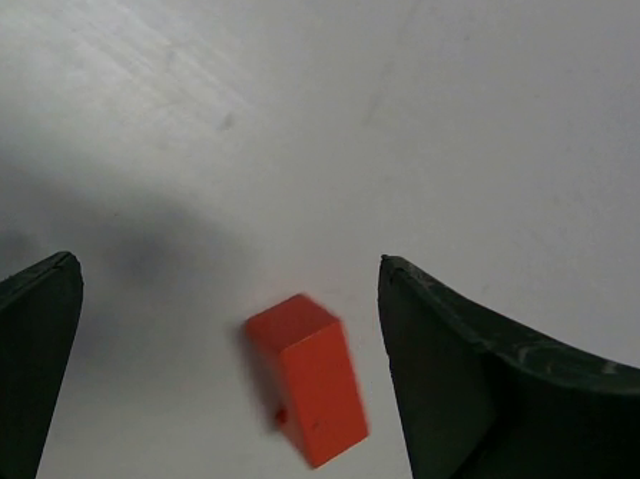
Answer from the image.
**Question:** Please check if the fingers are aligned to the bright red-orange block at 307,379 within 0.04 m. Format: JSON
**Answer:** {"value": false}

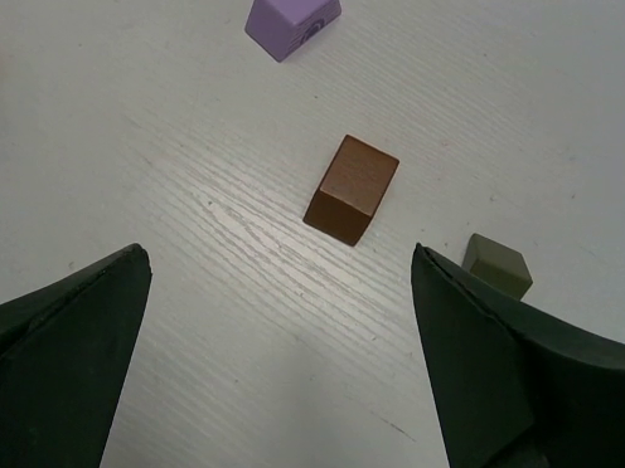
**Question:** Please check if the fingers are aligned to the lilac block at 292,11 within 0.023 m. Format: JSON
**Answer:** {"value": true}

